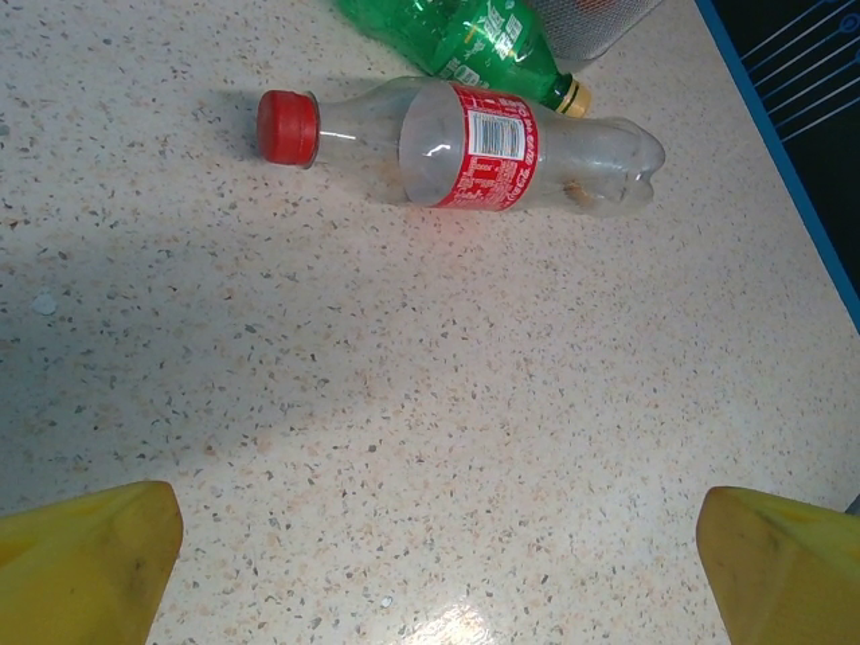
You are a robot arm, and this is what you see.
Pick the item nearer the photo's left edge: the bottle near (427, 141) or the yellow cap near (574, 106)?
the bottle

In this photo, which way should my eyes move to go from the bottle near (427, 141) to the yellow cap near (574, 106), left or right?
right

